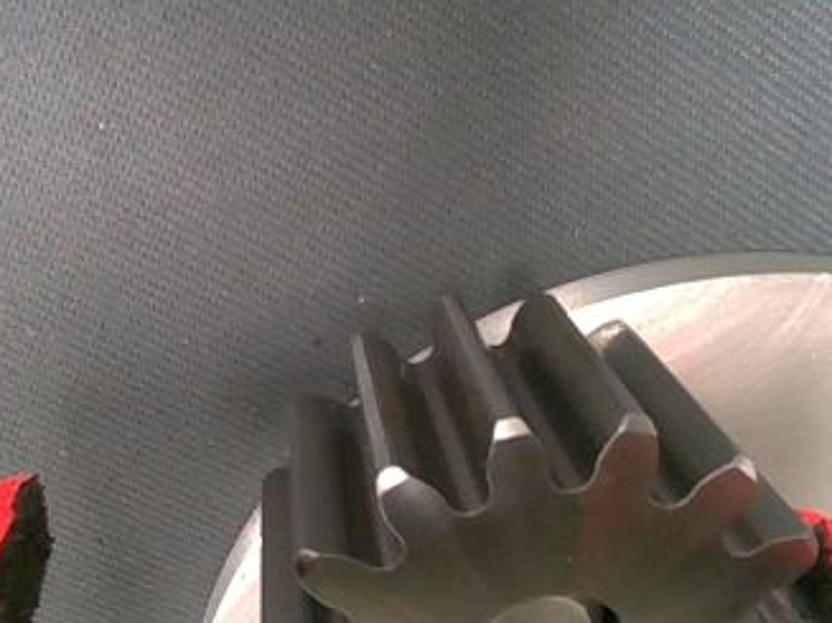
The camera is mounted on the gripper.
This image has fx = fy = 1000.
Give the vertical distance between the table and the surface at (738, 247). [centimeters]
0.0 centimetres
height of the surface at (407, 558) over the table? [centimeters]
4.5 centimetres
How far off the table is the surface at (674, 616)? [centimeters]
4.5 centimetres
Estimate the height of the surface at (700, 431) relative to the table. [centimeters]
4.1 centimetres
